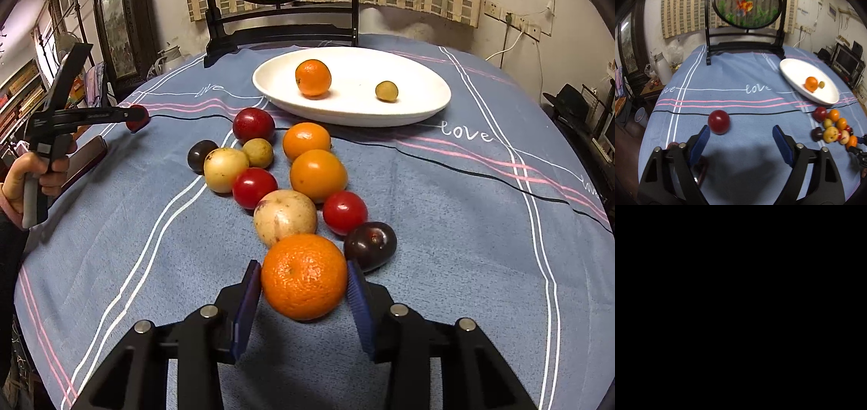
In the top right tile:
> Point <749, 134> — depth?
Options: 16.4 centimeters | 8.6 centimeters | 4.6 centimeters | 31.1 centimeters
16.4 centimeters
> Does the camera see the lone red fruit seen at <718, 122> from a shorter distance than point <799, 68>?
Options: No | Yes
Yes
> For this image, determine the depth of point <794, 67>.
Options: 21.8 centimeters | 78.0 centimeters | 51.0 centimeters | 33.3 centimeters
33.3 centimeters
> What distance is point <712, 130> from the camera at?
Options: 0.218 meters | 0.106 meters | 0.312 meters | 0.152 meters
0.152 meters
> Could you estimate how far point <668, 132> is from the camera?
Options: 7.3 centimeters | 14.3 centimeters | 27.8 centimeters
14.3 centimeters
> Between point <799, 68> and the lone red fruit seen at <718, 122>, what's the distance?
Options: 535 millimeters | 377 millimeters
377 millimeters
